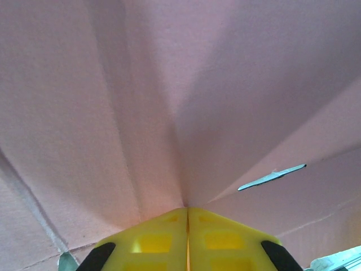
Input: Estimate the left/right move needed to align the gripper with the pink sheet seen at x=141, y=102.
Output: Around 0.5 inches left.
